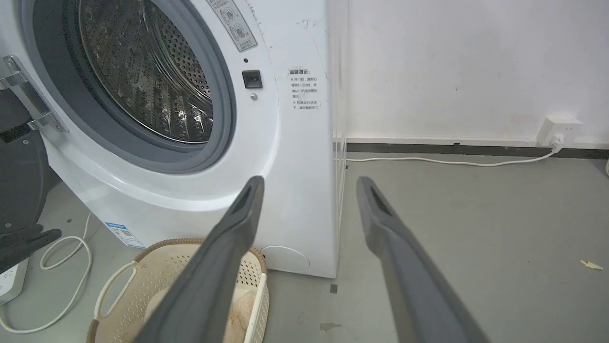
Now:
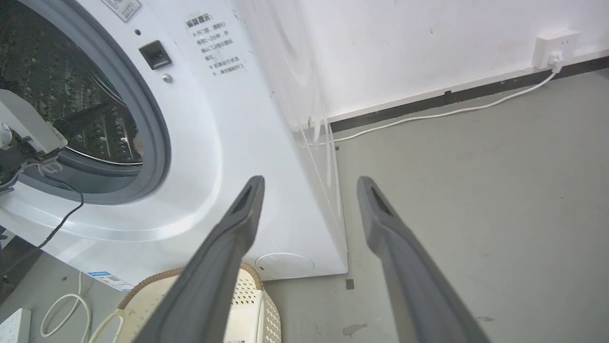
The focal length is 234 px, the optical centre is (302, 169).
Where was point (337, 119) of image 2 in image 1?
[354, 141]
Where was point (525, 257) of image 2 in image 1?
[485, 302]
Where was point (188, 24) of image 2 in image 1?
[291, 71]
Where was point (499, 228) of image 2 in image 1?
[470, 273]
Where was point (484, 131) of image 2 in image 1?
[479, 187]
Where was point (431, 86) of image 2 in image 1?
[443, 135]
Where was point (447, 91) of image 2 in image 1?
[456, 143]
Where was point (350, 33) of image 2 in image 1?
[386, 72]
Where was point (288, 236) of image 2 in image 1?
[298, 235]
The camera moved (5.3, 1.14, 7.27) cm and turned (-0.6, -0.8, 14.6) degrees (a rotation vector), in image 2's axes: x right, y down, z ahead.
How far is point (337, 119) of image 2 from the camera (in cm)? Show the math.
Match in image 1: (354, 141)
Lens distortion: small
Without the rotation = (354, 141) rotated by (0.6, 0.8, -14.6) degrees = (348, 126)
Parallax in x = 348 - 337 = 11 px
Pixels from centre = 348 - 302 = 46 px
Depth = (focal length * move right - pixels from centre * move ahead) / parallax = (234 * 5.3 - 46 * 7.27) / 11 = (1240.2 - 334.42) / 11 = 905.78 / 11 = 82.3 cm
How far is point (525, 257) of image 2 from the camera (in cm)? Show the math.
Match in image 1: (485, 302)
Lens distortion: too large to triangulate
Depth by eye: about 40.8 cm
